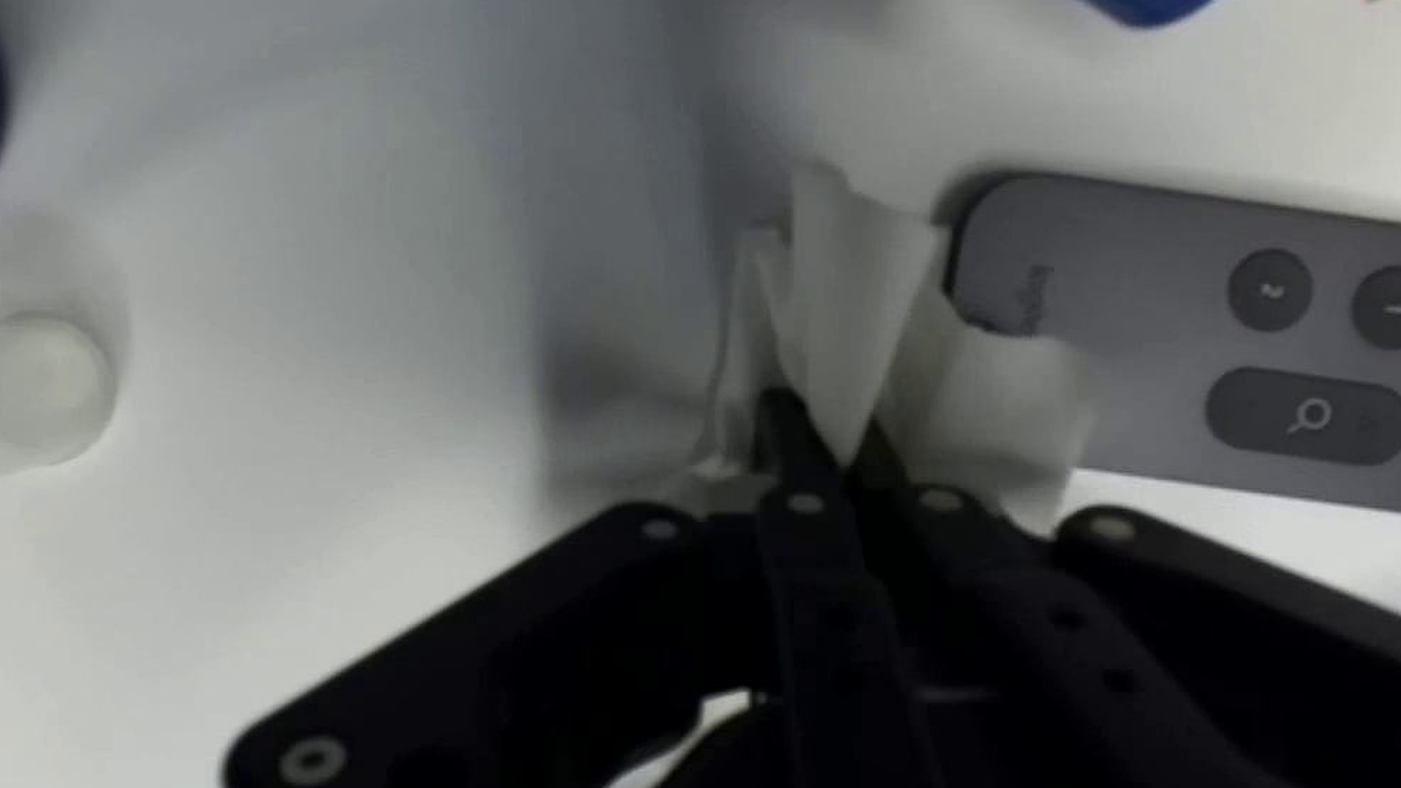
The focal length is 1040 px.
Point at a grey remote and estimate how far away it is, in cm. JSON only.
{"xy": [1248, 343], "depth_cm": 16.6}
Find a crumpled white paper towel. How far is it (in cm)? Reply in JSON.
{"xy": [849, 285], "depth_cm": 16.2}
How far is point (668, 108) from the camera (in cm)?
17.0
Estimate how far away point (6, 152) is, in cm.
17.2
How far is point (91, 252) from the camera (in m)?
0.174
